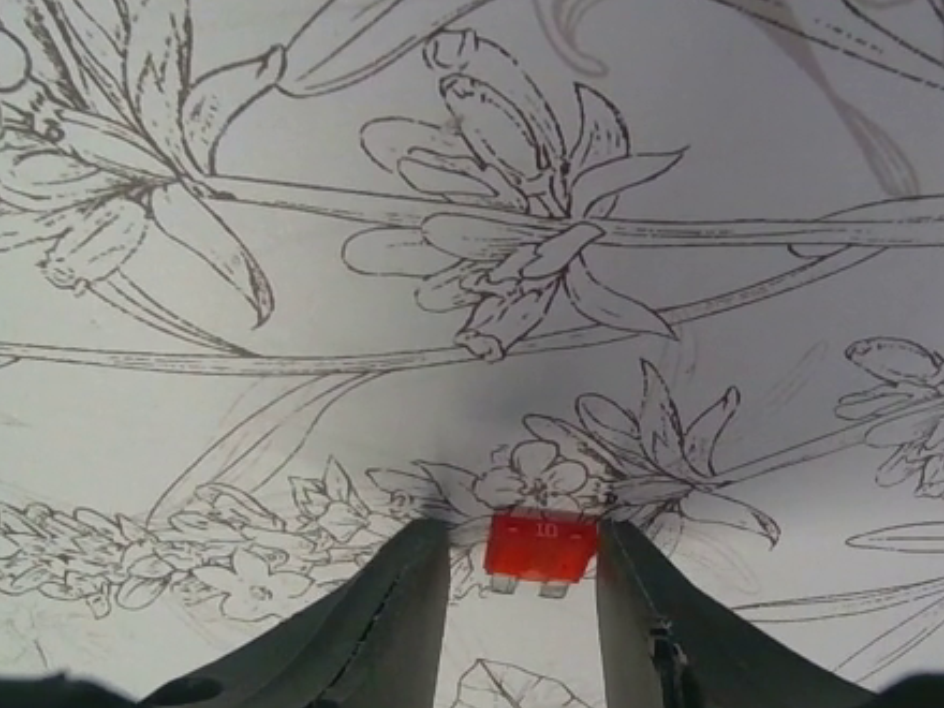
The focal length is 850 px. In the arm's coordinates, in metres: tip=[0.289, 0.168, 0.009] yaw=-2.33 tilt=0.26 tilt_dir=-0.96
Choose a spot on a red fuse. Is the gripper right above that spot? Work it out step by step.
Red fuse: pixel (543, 548)
Where the gripper would land: (502, 538)
Gap right in the image ≈ 0.007 m
Gap up in the image ≈ -0.003 m
Image right, in the arm's axes = (cos(yaw), sin(yaw)) = (cos(-2.33), sin(-2.33)) = (-0.688, -0.725)
Image up, in the arm's axes = (-sin(yaw), cos(yaw)) = (0.725, -0.688)
Move = gap right × image right + gap up × image up = 0.007 × (-0.688, -0.725) + (-0.003) × (0.725, -0.688) = (-0.007, -0.003) m
Goal = tip + move = (0.289, 0.168) + (-0.007, -0.003) = (0.282, 0.165) m
Distance to move = √((-0.007)² + (-0.003)²) = 0.008 m
Lined up (within 0.02 m)? 0.008 < 0.02, so yes
